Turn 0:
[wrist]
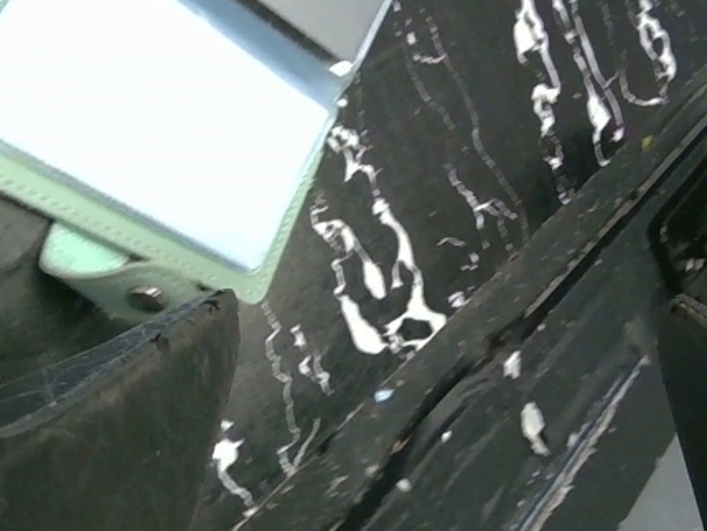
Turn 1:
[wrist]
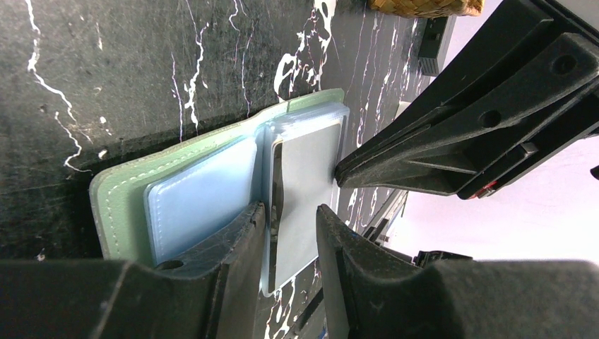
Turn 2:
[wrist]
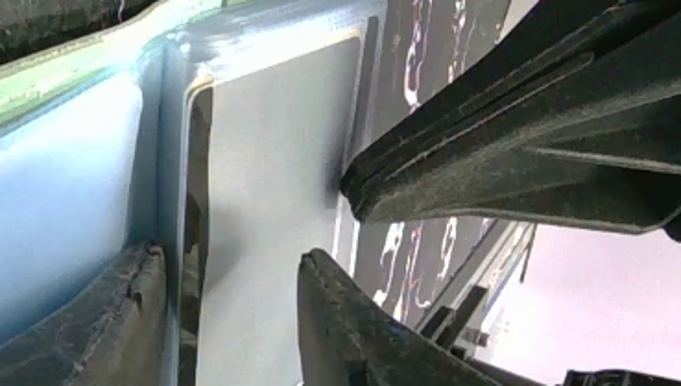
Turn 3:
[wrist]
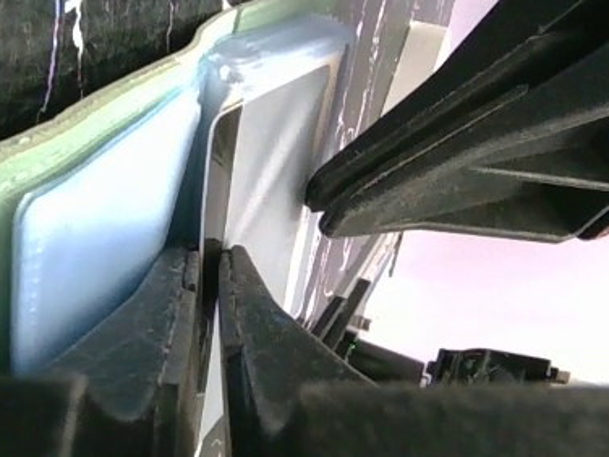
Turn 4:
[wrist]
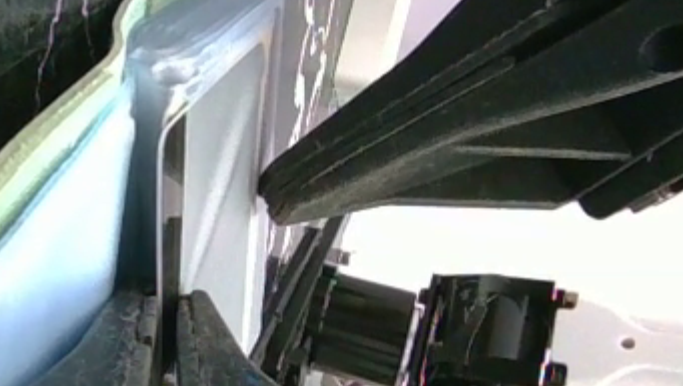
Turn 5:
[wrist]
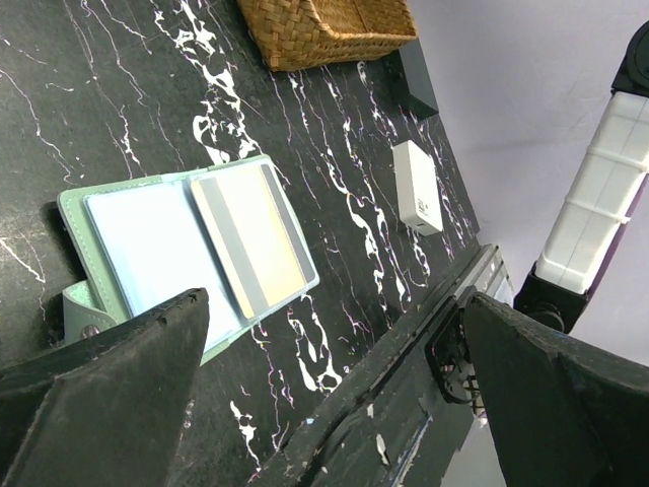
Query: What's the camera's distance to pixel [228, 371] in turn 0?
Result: It's 153 mm away.
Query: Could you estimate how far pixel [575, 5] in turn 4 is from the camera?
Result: It's about 176 mm away.
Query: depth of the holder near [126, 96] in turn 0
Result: Somewhere near 206 mm.
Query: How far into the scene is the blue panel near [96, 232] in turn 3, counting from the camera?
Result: Maybe 100 mm.
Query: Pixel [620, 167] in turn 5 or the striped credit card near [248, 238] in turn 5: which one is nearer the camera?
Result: The striped credit card near [248, 238] in turn 5 is closer to the camera.
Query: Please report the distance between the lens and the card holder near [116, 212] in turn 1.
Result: 79 mm.
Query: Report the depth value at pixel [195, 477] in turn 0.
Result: I'd estimate 135 mm.
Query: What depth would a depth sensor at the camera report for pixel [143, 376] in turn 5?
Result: Roughly 102 mm from the viewpoint.
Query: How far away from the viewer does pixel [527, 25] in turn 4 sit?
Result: Pixel [527, 25] in turn 4 sits about 173 mm away.
